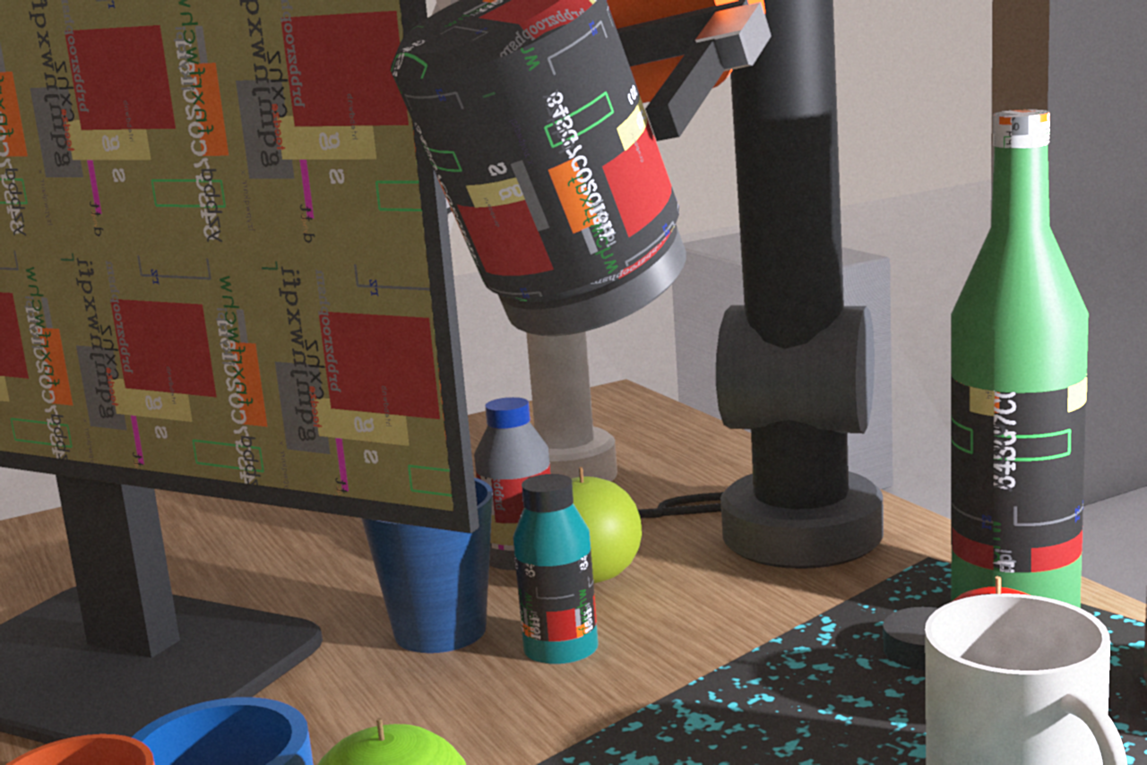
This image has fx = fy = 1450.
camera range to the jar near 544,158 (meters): 0.485
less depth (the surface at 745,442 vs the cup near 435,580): cup near 435,580
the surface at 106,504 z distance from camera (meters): 0.871
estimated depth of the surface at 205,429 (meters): 0.799
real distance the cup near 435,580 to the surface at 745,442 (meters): 0.425
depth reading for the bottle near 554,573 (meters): 0.849
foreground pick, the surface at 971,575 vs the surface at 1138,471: surface at 971,575
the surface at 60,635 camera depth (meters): 0.933
